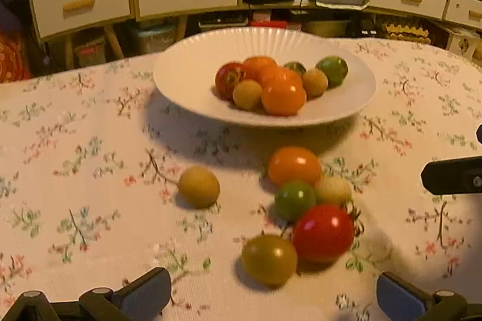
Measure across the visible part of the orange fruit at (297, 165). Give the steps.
True size ≈ 3.8 cm
Edge pixels: (267, 168), (321, 164)
Size in the image = √((321 - 267)² + (168 - 164)²) = 54 px
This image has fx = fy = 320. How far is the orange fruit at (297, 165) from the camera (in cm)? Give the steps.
Depth = focal length × true size / size in the image = 320 × 3.8 / 54 = 22.5 cm
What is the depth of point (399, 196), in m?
0.23
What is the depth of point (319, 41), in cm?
34.4
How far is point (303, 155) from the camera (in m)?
0.22
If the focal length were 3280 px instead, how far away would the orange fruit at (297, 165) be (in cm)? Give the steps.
Depth = focal length × true size / size in the image = 3280 × 3.8 / 54 = 230.8 cm
